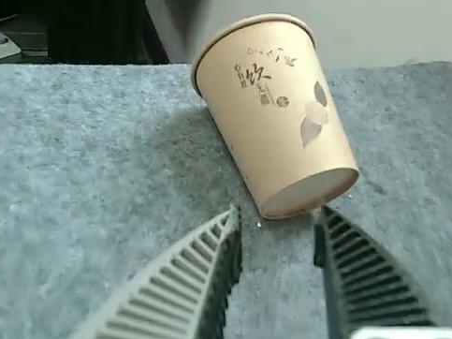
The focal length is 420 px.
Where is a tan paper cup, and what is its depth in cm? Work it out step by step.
Pixel: (258, 76)
Edges: (239, 22), (304, 210)
Apparent span = sqrt((304 - 239)^2 + (210 - 22)^2) = 199 px
True span ≈ 9.5 cm
Distance = focal length * true span / apparent span = 420 * 9.5 / 199 = 20.1 cm
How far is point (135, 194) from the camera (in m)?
0.193
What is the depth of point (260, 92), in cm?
19.0
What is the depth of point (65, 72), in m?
0.226
